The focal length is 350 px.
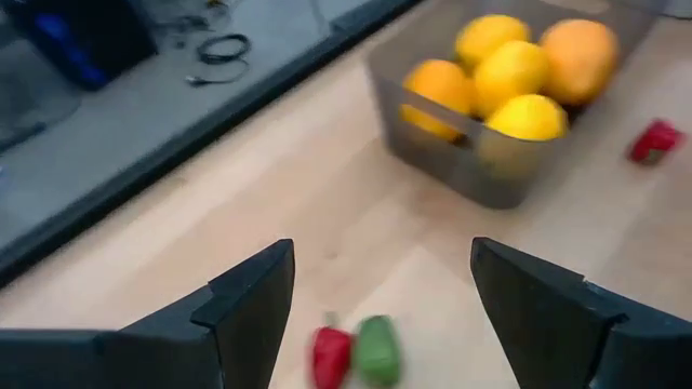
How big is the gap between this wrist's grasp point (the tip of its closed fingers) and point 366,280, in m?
0.134

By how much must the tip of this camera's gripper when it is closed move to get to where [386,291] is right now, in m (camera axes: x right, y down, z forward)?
(0.015, 0.043, 0.124)

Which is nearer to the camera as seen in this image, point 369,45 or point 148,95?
point 369,45

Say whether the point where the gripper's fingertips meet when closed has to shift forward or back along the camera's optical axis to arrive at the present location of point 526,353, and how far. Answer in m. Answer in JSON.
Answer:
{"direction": "back", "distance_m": 0.031}

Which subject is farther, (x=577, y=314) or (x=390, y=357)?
(x=390, y=357)

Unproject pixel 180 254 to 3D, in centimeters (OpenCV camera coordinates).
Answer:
(-13.1, 4.3, 27.0)

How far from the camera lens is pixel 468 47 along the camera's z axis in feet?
0.980

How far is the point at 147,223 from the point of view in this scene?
0.291 m

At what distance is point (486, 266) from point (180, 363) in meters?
0.077

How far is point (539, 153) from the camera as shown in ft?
0.672

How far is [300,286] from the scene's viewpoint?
0.242 metres

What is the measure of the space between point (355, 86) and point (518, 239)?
21.3 centimetres

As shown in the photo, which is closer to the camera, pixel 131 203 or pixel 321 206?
pixel 321 206

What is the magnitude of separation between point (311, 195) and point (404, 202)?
7.5cm

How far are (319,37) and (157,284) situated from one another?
6.114ft

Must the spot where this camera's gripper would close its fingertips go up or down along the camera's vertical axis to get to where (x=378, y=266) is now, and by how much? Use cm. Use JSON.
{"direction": "down", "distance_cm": 2.8}

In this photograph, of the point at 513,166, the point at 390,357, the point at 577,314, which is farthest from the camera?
the point at 513,166

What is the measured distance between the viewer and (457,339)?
0.690ft

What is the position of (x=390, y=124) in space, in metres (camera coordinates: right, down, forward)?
(0.032, -0.056, 0.266)

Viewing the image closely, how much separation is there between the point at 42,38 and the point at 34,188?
73.0cm

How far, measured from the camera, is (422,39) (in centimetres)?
28.9

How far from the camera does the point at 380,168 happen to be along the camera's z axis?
0.293 metres

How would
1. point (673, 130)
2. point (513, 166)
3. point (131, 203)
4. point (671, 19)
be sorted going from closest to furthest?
point (513, 166), point (673, 130), point (131, 203), point (671, 19)

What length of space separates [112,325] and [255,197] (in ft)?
0.444

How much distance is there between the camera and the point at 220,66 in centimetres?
184.9

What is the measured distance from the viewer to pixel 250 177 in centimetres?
30.4

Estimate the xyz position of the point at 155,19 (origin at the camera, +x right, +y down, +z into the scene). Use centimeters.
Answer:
(-121.9, -112.2, 218.1)
